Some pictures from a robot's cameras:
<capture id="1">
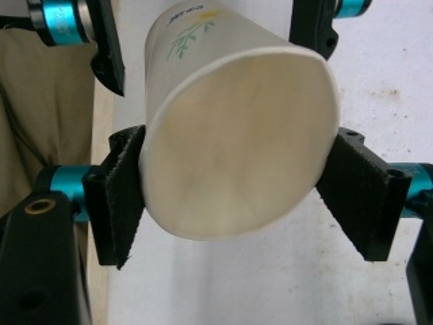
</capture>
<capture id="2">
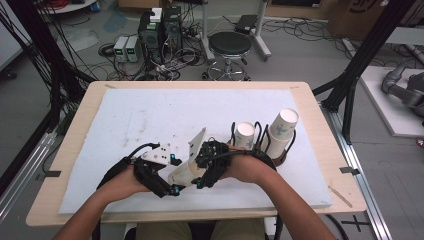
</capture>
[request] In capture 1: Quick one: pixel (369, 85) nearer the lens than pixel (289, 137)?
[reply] no
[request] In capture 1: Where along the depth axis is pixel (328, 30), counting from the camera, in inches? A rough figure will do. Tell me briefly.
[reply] The camera is 4 inches from pixel (328, 30).
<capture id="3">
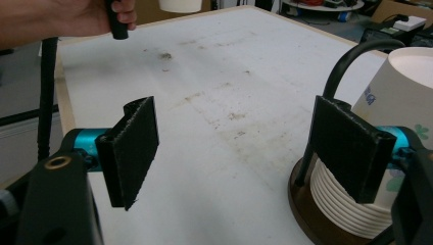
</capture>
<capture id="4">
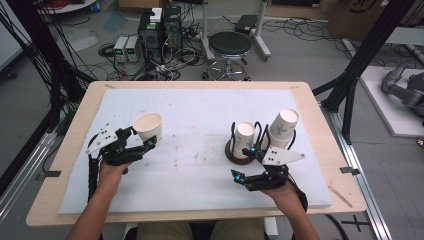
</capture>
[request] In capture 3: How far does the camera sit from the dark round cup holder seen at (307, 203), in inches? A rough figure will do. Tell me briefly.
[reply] 7 inches or so.
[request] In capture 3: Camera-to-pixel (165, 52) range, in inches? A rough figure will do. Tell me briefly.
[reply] It's about 17 inches away.
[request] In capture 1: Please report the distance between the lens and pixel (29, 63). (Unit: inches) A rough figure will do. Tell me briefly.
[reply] About 12 inches.
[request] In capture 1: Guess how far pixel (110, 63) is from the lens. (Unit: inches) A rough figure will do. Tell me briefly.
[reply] Somewhere near 4 inches.
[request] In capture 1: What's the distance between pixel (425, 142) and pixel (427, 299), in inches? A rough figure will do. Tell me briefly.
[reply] Straight line: 8 inches.
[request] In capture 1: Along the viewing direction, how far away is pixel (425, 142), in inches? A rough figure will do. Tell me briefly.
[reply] The depth is 9 inches.
